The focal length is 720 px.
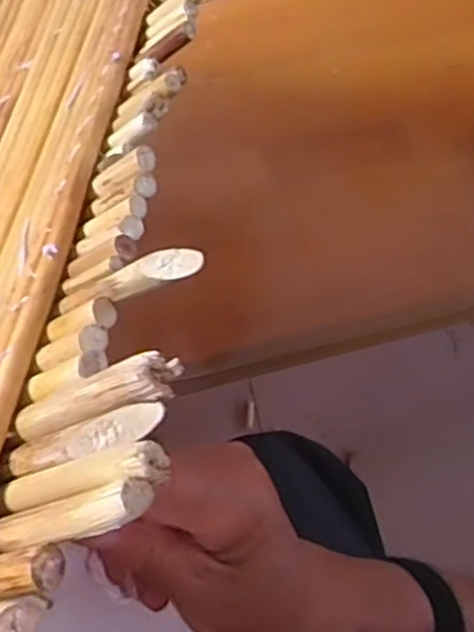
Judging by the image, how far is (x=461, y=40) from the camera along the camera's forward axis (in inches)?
26.90

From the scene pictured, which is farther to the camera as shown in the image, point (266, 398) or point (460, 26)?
point (266, 398)

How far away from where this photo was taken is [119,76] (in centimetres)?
30.8

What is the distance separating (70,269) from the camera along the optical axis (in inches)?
9.78

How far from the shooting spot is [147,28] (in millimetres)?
336

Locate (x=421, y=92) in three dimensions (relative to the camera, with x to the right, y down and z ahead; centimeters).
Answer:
(17.3, -20.9, 65.4)

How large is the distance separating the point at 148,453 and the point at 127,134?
15.6cm

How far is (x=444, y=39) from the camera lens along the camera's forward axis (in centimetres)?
68.2

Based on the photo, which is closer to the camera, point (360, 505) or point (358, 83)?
point (360, 505)

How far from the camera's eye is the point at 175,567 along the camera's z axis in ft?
0.847

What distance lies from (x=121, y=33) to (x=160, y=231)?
0.985ft

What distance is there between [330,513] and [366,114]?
1.165 feet

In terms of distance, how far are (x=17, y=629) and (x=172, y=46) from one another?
0.761 ft

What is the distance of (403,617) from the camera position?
323 millimetres

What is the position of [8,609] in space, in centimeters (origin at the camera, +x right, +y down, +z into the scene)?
(-4.9, 6.3, 16.5)

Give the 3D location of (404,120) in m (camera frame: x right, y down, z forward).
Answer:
(0.154, -0.180, 0.646)

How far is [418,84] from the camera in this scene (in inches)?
25.89

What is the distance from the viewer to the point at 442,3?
0.716 metres

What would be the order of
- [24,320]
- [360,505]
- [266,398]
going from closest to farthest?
[24,320], [360,505], [266,398]

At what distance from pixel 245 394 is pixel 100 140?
0.692m

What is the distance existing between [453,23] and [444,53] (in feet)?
0.183

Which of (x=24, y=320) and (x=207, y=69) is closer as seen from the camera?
(x=24, y=320)

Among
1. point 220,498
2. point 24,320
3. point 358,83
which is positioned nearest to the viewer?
point 24,320
